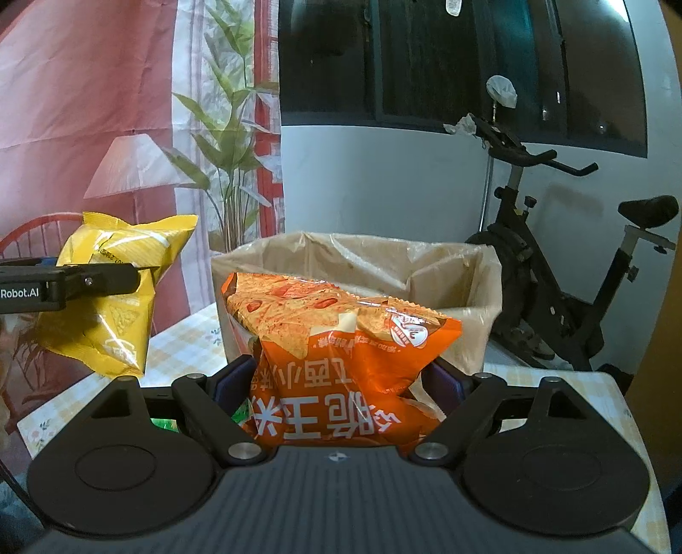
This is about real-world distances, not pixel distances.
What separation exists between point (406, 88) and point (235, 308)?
65.60 inches

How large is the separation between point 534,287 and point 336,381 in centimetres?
131.5

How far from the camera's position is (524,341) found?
1.296 m

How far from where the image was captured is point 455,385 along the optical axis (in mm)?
97

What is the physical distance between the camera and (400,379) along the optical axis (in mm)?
102

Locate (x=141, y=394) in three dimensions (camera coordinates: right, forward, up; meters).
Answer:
(-0.054, 0.072, -0.031)

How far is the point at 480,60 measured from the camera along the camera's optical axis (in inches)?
55.31

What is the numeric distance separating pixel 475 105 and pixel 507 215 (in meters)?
0.819

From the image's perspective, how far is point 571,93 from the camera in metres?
1.011

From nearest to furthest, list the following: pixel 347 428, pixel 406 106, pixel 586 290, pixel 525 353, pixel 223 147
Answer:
pixel 347 428, pixel 223 147, pixel 586 290, pixel 525 353, pixel 406 106

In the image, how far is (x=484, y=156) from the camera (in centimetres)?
150.1

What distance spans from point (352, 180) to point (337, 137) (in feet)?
0.635

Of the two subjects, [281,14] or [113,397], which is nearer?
[113,397]

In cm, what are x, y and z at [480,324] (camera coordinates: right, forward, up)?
(10.4, 21.5, -3.1)

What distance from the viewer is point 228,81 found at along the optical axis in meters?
0.667

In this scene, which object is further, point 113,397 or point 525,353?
point 525,353

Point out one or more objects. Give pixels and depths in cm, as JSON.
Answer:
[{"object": "open brown bag", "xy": [448, 272], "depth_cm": 39.5}, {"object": "orange snack bag", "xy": [341, 358], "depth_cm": 9.9}]

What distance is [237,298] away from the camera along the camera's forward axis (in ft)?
0.422
